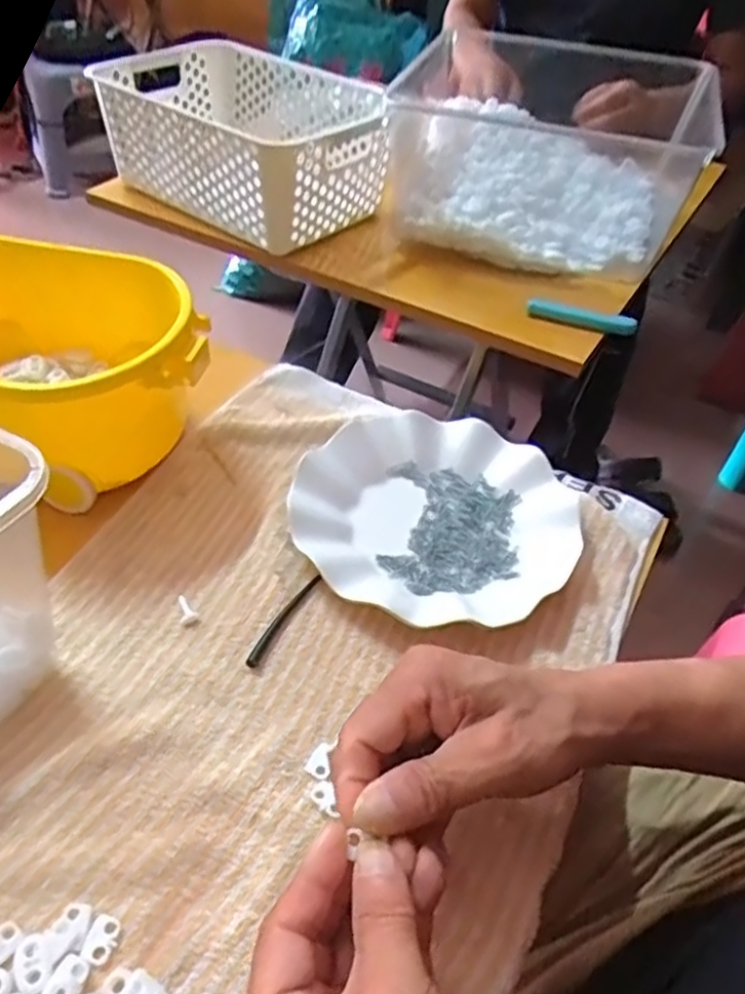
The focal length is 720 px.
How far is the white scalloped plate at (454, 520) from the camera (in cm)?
46.8
